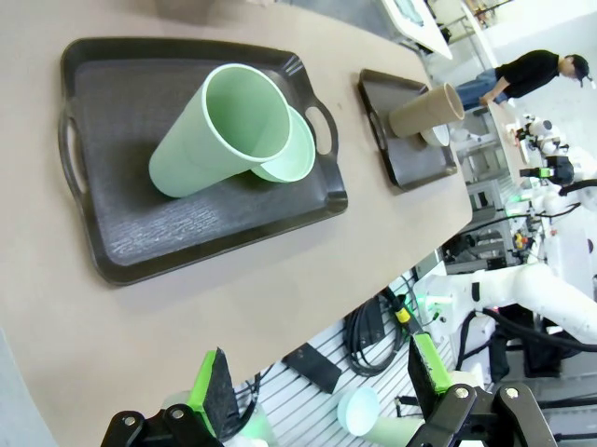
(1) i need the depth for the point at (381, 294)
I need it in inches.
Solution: 32.2
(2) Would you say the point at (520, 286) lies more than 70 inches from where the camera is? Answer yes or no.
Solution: no
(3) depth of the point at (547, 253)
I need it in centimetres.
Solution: 240.2
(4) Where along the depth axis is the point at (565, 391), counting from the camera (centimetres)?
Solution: 235.4
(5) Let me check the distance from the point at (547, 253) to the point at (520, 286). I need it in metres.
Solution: 2.302
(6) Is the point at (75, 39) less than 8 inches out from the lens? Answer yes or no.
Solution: no
